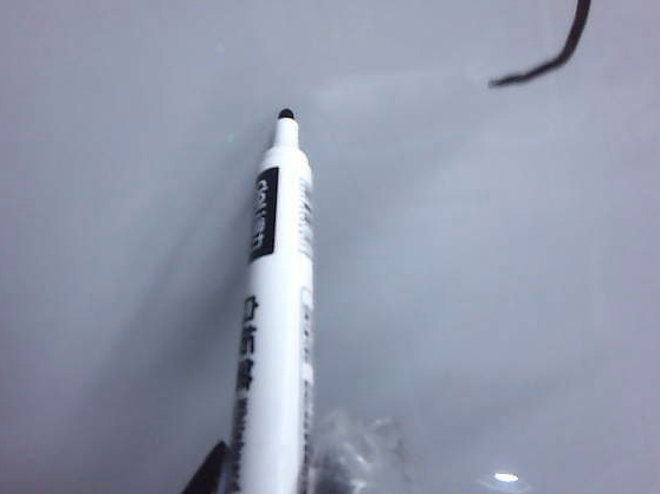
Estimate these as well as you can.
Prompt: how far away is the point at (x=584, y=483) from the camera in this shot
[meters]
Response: 0.221

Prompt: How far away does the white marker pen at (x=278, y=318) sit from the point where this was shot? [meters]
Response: 0.111

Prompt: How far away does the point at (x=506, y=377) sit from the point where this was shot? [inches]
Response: 8.0

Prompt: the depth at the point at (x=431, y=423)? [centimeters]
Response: 22.7

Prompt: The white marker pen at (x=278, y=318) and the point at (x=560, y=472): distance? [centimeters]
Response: 17.0

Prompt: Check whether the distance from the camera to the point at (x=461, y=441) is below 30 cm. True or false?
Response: True

